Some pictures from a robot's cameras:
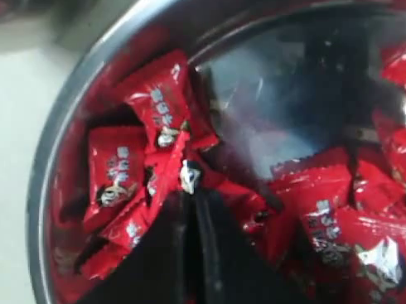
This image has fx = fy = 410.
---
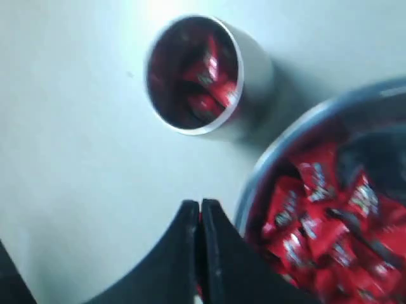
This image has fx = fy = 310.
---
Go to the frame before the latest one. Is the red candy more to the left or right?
left
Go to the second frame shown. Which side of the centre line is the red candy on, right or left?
right
